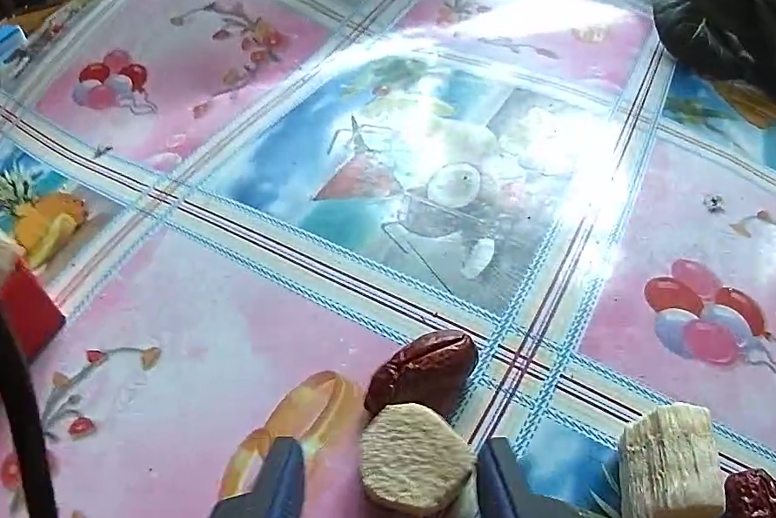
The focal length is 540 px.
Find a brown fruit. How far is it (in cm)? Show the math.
Position in the image: (427, 374)
Edge pixels: (374, 372), (468, 375)
Size in the image = √((468 - 374)² + (375 - 372)²) = 94 px
Real size ≈ 2.4 cm
Depth = focal length × real size / size in the image = 540 × 2.4 / 94 = 13.8 cm
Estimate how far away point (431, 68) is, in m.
0.24
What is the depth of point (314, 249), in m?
0.18
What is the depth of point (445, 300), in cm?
16.2
